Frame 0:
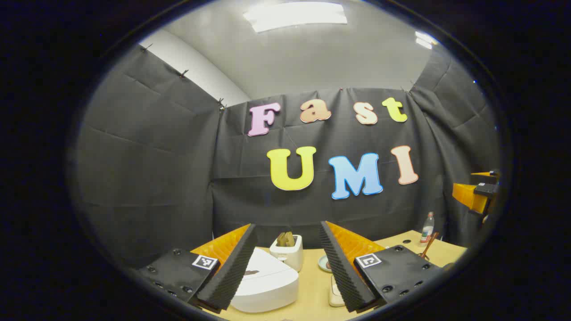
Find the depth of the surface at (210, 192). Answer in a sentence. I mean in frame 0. The camera's distance to the surface at (210, 192) comes out to 111.7 cm.
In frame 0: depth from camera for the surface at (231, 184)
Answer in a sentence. From the lens, the surface at (231, 184) is about 111.0 cm away.
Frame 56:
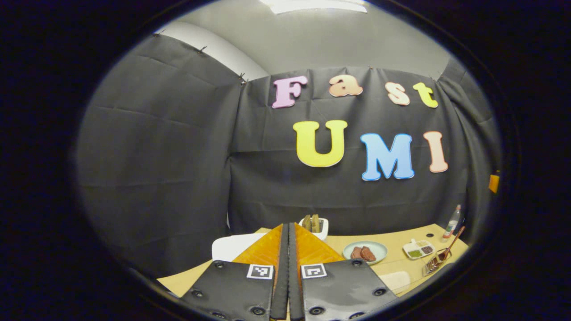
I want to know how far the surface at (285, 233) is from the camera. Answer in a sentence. The surface at (285, 233) sits 12.7 cm from the camera.
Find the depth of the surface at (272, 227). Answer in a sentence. In this image, the depth of the surface at (272, 227) is roughly 95.7 cm.
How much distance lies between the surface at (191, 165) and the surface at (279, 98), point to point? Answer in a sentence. Taking depth into account, the surface at (191, 165) and the surface at (279, 98) are 90.5 cm apart.
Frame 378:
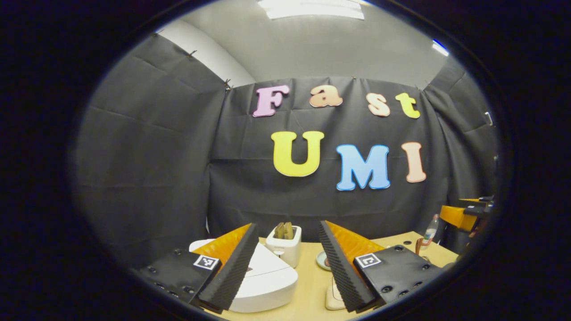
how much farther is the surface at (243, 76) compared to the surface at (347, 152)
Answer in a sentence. Behind the surface at (347, 152), at a greater camera distance, sits the surface at (243, 76), by 186.8 cm.
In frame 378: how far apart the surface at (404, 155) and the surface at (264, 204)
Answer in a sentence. The vector from the surface at (404, 155) to the surface at (264, 204) has a length of 102.9 cm.
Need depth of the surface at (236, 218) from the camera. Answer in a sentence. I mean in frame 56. Relative to the camera, the surface at (236, 218) sits at a depth of 108.6 cm.
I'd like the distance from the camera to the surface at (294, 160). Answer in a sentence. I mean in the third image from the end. From where the picture was taken, the surface at (294, 160) is about 103.3 cm away.
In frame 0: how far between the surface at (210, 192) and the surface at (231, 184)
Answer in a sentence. Measured point to point, the surface at (210, 192) and the surface at (231, 184) are 23.3 cm apart.
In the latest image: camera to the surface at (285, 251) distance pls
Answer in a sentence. The camera is separated from the surface at (285, 251) by 45.2 cm.
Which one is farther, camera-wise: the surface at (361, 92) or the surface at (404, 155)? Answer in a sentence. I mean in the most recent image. Between the surface at (361, 92) and the surface at (404, 155), the greater distance from the camera belongs to the surface at (361, 92).
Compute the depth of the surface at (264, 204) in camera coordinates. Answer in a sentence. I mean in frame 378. As far as I can tell, the surface at (264, 204) is 91.6 cm from the camera.
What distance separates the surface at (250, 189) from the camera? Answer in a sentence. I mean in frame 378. Relative to the camera, the surface at (250, 189) sits at a depth of 96.3 cm.
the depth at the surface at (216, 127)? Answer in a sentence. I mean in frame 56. Relative to the camera, the surface at (216, 127) sits at a depth of 101.0 cm.
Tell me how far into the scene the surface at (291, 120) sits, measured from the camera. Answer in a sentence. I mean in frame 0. The camera's distance to the surface at (291, 120) comes out to 113.7 cm.
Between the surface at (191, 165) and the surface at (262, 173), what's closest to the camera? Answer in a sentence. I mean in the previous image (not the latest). When the surface at (191, 165) and the surface at (262, 173) are compared by distance to the camera, the closer is the surface at (191, 165).
